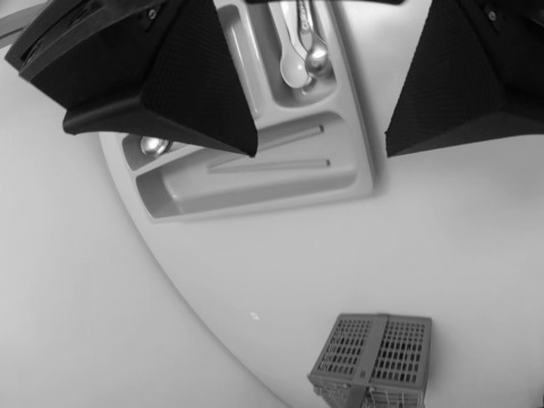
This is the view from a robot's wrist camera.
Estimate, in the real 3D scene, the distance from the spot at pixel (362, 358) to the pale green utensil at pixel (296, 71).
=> ~0.324 m
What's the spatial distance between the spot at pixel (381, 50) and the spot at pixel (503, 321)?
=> The distance is about 0.367 m.
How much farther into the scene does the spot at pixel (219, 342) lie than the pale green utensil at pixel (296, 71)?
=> It's 0.493 m deeper.
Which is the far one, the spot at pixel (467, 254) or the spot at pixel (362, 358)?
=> The spot at pixel (362, 358) is deeper.
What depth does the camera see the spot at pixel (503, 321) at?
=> Its depth is about 0.213 m.
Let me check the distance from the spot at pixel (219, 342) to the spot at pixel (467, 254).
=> Best guess: 0.729 m.
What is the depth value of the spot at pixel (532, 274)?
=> Roughly 0.172 m from the viewpoint.
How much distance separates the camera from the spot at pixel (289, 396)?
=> Depth: 0.714 m.
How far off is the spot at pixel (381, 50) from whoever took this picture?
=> Close to 0.180 m.
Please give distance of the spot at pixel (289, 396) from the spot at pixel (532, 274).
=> About 0.840 m.
